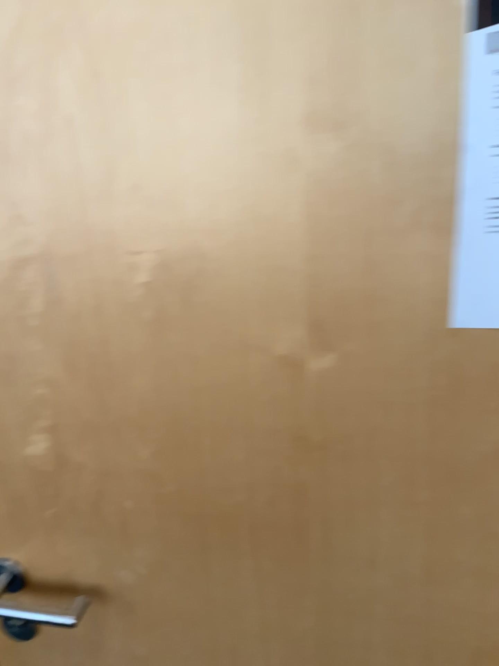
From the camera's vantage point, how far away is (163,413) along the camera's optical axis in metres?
0.64

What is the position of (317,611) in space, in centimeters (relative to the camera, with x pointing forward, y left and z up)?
(70, -9, -35)

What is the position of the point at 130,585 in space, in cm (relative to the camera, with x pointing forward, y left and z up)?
(74, 16, -34)

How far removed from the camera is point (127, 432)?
0.66 metres

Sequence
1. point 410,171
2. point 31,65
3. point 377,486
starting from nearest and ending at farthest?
point 410,171 < point 31,65 < point 377,486

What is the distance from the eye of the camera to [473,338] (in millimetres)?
548

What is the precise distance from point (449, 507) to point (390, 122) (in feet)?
1.35

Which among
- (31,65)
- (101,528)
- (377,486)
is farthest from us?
(101,528)

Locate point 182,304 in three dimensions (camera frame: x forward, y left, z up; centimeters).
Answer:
(60, 7, 2)

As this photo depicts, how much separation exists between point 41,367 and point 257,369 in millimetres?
251

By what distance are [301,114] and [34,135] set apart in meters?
0.27

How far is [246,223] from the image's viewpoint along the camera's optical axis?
56cm

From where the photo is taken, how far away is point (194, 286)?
590 millimetres

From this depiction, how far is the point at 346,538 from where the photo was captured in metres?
0.65

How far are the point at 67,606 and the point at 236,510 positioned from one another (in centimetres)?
29

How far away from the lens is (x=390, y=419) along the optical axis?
0.59 m

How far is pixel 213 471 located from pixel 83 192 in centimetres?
34

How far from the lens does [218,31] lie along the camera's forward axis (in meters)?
0.51

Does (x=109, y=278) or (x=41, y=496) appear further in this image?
(x=41, y=496)

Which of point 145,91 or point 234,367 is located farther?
point 234,367

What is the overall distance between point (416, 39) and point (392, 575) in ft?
1.86

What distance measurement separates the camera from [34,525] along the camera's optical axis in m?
0.73

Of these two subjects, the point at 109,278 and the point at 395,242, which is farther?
the point at 109,278
